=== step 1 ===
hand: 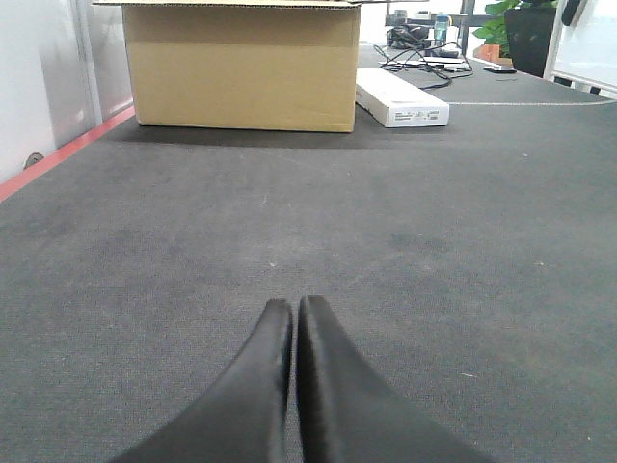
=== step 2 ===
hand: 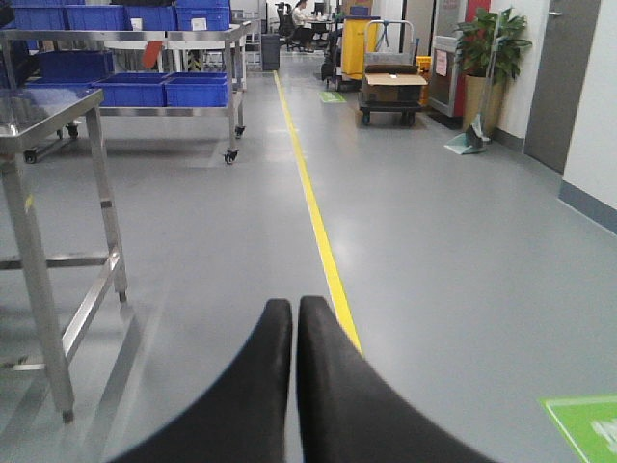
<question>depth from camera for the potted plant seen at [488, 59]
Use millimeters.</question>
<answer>3723mm from the camera.</answer>
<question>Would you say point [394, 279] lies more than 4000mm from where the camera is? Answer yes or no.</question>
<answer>No.</answer>
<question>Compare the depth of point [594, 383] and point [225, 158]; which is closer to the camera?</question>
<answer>Looks like point [594, 383].</answer>
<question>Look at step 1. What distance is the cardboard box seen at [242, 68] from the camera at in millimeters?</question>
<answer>About 948mm from the camera.</answer>
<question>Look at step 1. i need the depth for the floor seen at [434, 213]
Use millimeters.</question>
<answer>I'd say 618mm.</answer>
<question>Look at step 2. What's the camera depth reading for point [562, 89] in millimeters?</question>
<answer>3199mm or so.</answer>
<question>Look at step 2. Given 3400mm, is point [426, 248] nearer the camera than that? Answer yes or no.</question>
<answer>Yes.</answer>
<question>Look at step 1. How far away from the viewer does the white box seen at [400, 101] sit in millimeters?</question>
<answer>Close to 1066mm.</answer>
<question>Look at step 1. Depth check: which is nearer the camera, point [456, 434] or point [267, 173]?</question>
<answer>It's point [456, 434].</answer>
